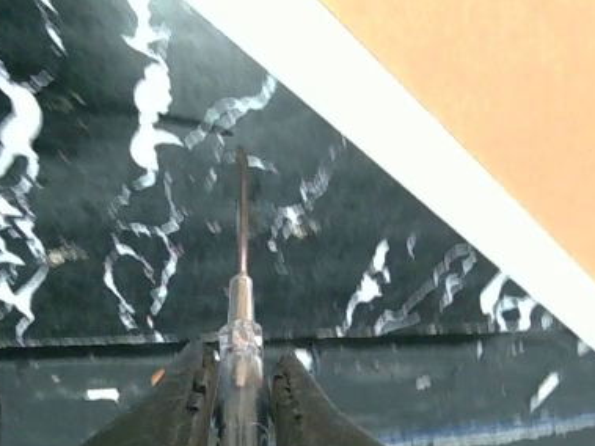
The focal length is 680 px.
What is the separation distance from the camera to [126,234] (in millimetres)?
201

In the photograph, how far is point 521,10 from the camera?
184 mm

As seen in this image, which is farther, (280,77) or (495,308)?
(495,308)

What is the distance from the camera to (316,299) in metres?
0.251

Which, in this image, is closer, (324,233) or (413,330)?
(324,233)

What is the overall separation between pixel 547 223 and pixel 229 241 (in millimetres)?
113

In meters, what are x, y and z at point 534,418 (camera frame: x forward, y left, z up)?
(0.384, -0.134, -0.111)

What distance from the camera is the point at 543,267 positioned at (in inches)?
10.30

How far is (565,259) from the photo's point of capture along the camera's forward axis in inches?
10.36

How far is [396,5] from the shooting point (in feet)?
0.553

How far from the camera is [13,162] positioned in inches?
6.84

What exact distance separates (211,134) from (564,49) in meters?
0.101

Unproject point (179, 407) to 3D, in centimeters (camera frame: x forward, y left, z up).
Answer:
(10.2, 1.8, -2.9)

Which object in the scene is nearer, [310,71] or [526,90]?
[310,71]

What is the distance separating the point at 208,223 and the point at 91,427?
0.336ft

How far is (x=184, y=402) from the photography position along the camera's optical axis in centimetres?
10.5

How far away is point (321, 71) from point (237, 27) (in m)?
0.025

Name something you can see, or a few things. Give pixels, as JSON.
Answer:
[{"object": "thin clear-handled screwdriver", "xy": [240, 292]}]
